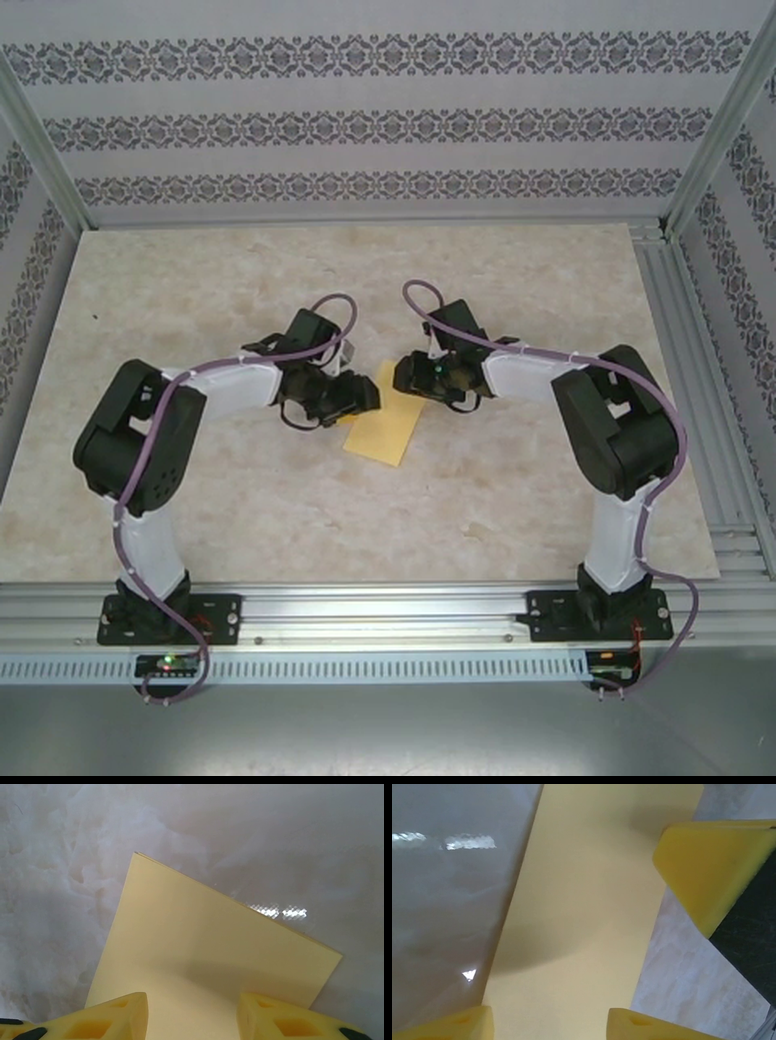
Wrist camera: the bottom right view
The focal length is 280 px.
Q: how do i move the hand so it points straight at the paper located at 588,925, left/right and up/down
A: right: 1.7 cm, up: 1.6 cm
Q: Please report the distance between the lens and the paper located at 588,925.
A: 12.4 cm
